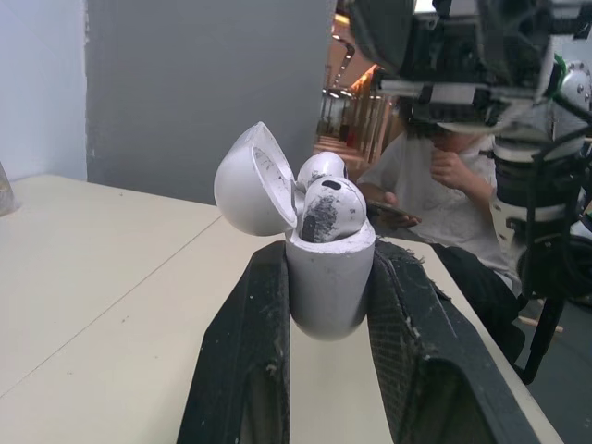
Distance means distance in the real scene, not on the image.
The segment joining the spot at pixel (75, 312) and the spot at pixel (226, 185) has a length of 32 centimeters.
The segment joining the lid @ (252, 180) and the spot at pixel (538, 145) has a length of 26 centimeters.
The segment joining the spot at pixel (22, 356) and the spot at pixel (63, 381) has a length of 4 centimeters.
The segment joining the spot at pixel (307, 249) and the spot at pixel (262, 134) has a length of 3 centimeters.
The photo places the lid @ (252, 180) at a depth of 8 centimeters.
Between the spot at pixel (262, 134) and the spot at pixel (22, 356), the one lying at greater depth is the spot at pixel (22, 356).
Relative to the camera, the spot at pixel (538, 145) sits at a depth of 25 centimeters.
